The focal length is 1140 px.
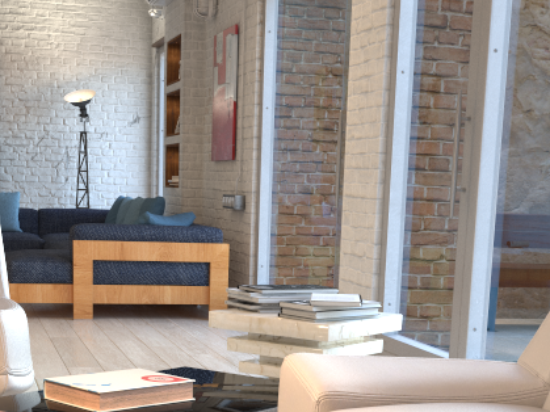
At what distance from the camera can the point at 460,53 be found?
517 centimetres

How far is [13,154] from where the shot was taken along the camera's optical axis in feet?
40.2

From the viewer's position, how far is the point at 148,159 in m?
12.6

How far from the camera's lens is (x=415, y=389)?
109 inches

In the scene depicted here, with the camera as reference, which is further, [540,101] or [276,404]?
[540,101]

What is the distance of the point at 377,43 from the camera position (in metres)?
5.89

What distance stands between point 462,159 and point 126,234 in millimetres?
3485

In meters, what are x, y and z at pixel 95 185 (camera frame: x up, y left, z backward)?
(0.19, 1.91, -12.49)

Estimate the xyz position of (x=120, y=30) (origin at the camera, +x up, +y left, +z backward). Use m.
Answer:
(1.76, 1.60, -12.53)

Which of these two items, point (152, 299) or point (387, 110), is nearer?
point (387, 110)

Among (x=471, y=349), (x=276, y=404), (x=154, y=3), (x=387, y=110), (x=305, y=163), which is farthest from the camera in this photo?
(x=154, y=3)

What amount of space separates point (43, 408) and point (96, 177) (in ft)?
31.7

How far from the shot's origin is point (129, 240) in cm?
790

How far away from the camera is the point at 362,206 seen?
599 cm

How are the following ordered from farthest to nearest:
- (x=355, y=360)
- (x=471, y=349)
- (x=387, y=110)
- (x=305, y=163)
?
(x=305, y=163) > (x=387, y=110) > (x=471, y=349) > (x=355, y=360)

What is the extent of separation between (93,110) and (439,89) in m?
7.59

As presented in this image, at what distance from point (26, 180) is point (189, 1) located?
334 centimetres

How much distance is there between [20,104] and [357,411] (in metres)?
10.2

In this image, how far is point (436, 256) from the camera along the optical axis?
528cm

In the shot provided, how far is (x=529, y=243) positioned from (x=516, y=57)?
74cm

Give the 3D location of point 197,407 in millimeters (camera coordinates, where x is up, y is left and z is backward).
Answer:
(-531, 208, -3023)

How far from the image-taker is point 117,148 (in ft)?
41.1

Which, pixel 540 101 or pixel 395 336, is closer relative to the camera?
pixel 540 101
